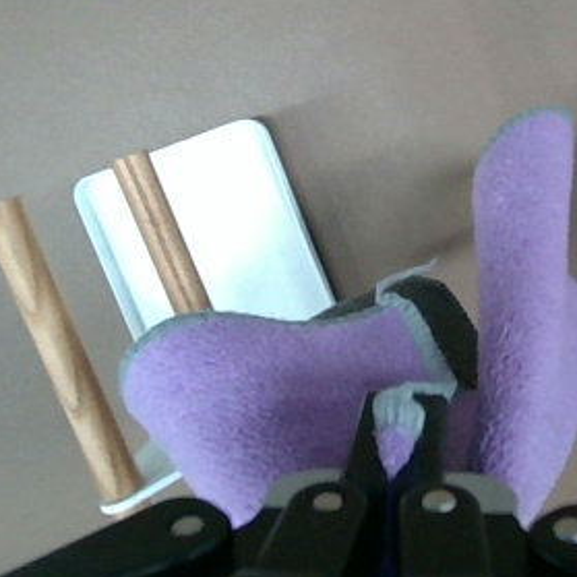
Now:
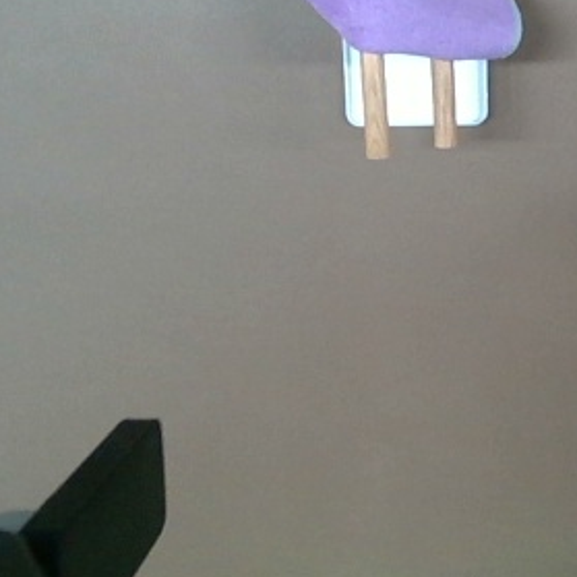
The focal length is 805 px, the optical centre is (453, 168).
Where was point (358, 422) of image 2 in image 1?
out of view
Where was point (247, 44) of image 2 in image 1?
[84, 521]
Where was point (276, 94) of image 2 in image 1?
hidden
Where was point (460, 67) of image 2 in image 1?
hidden
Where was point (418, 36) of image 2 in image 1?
out of view
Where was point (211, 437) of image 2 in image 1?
out of view
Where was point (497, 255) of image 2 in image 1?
out of view
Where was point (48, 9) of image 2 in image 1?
out of view
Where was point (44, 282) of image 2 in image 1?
out of view
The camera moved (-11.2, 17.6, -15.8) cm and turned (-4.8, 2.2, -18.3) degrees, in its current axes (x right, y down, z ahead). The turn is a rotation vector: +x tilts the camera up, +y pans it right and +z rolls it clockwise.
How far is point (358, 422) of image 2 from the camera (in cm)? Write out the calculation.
Same point in image 1: out of view, so can't triangulate
Estimated depth: about 66.1 cm
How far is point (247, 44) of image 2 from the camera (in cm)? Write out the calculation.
Same point in image 1: (84, 521)
Lens distortion: small
Corrected for the turn = (84, 521) rotated by (4.8, -2.2, 18.3) degrees = (-25, 315)
Parallax in x = -25 - 247 = -272 px
Pixels from centre = -25 - 453 = -478 px
Depth = (focal length * move right - pixels from centre * move ahead) / parallax = (805 * (-11.2) - (-478) * (-15.8)) / (-272) = (-9016 - 7552.4) / (-272) = -16568.4 / (-272) = 60.9 cm
